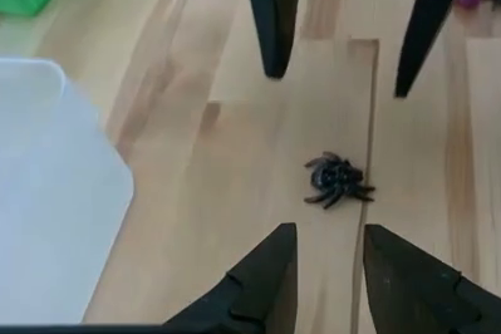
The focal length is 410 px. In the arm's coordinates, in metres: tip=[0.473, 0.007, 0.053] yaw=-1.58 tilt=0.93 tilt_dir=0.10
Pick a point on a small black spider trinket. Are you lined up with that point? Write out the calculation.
Small black spider trinket: pixel (335, 180)
Going straight down, the gripper lands at: (344, 297)
Gap right in the picture ≈ 0.001 m
Gap up in the picture ≈ 0.049 m
Picture right, in the arm's axes = (cos(yaw), sin(yaw)) = (cos(-1.58), sin(-1.58)) = (-0.009, -1.000)
Picture up, in the arm's axes = (-sin(yaw), cos(yaw)) = (1.000, -0.009)
Move = gap right × picture right + gap up × picture up = 0.001 × (-0.009, -1.000) + 0.049 × (1.000, -0.009) = (0.049, -0.001) m
Target = tip + move = (0.473, 0.007) + (0.049, -0.001) = (0.522, 0.006) m
Length of the move = √(0.049² + (-0.001)²) = 0.049 m
Lined up (within 0.02 m)? 0.049 ≥ 0.02, so no
